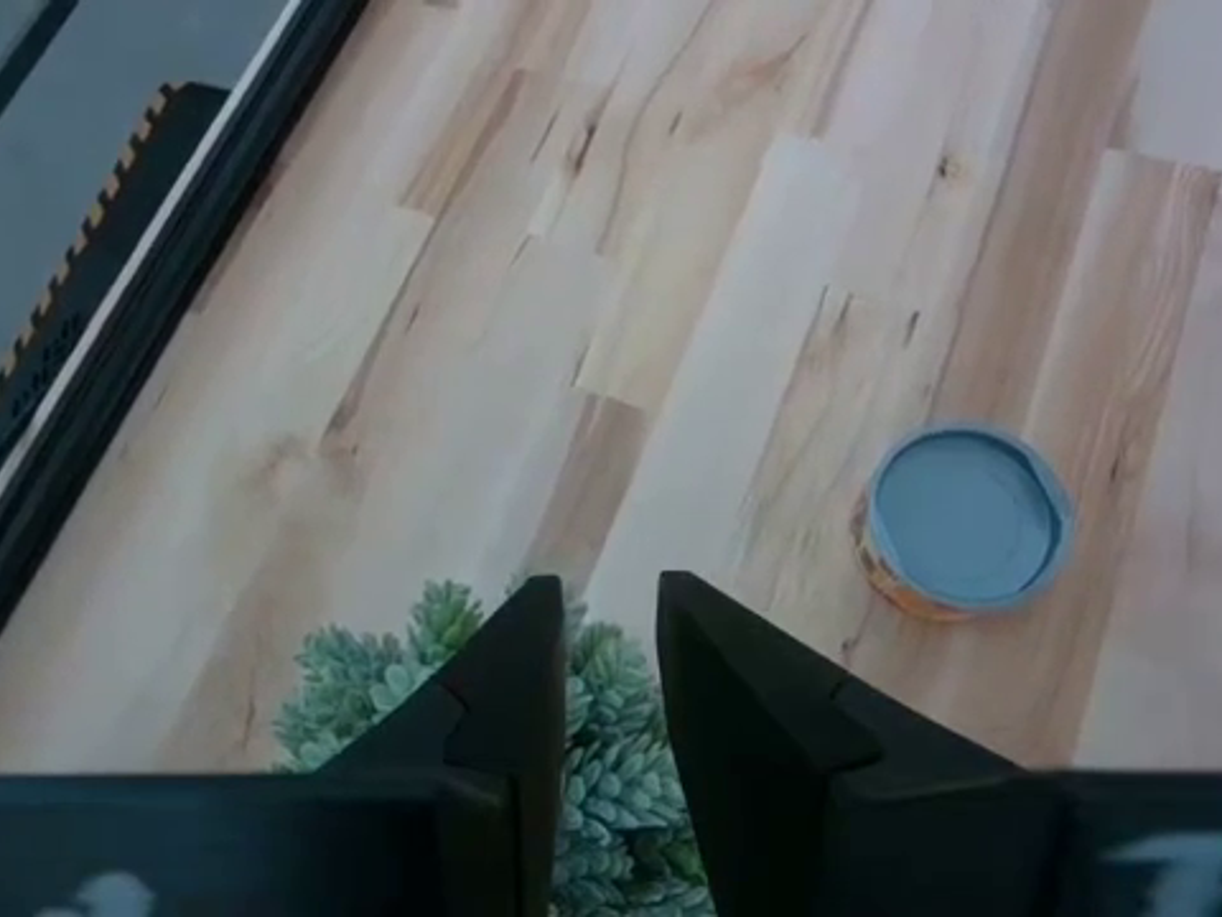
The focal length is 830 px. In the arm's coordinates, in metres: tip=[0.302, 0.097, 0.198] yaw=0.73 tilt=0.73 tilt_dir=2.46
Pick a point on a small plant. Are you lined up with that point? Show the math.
Small plant: pixel (612, 780)
Going straight down, the gripper lands at: (633, 691)
Offset right in the picture ≈ -0.005 m
Offset up in the picture ≈ -0.021 m
Picture right, in the arm's axes = (cos(yaw), sin(yaw)) = (cos(0.73), sin(0.73)) = (0.745, 0.667)
Picture up, in the arm's axes = (-sin(yaw), cos(yaw)) = (-0.667, 0.745)
Move = offset right · picture right + offset up · picture up = -0.005 · (0.745, 0.667) + (-0.021) · (-0.667, 0.745) = (0.010, -0.019) m
New position = tip + move = (0.302, 0.097) + (0.010, -0.019) = (0.312, 0.078) m
Length of the move = √(0.010² + (-0.019)²) = 0.021 m
Lined up (within 0.02 m)? 0.021 ≥ 0.02, so no
